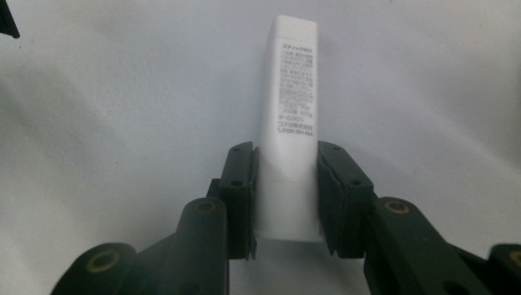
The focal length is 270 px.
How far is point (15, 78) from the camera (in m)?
0.139
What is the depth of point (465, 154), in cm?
11.0
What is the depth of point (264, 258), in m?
0.104
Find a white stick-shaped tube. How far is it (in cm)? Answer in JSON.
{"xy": [286, 203], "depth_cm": 7.8}
